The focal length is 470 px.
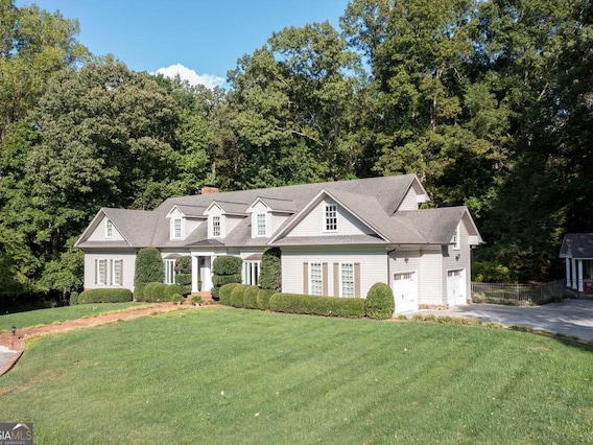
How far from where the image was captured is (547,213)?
34773mm

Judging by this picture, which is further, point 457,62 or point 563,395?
point 457,62

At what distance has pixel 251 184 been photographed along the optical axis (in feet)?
154

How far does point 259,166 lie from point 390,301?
2864 cm

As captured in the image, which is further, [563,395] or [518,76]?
[518,76]

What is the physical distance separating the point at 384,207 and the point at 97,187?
25197 mm

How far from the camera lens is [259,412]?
9.39 meters

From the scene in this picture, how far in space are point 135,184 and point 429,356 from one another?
119 ft

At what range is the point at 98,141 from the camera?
38.5 m

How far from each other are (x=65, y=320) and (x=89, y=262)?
1225 centimetres

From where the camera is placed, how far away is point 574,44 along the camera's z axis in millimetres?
23486

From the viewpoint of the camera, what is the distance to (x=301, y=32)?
4490cm

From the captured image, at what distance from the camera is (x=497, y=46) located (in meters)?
39.9

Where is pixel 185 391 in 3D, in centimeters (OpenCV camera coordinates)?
(-254, 386, 1075)

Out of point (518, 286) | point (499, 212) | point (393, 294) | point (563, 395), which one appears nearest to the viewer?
point (563, 395)

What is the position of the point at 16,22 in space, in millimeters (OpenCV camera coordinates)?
(-24220, -17274, 40717)

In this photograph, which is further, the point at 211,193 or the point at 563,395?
the point at 211,193

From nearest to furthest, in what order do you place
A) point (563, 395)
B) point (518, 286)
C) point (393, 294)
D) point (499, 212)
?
point (563, 395), point (393, 294), point (518, 286), point (499, 212)

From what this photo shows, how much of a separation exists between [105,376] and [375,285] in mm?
11583

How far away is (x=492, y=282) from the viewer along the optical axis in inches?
1328

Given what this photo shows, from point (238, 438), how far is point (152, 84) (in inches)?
1598

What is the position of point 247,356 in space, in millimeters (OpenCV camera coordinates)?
(-1401, 3871, 13536)

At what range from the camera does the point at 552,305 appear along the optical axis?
2482cm
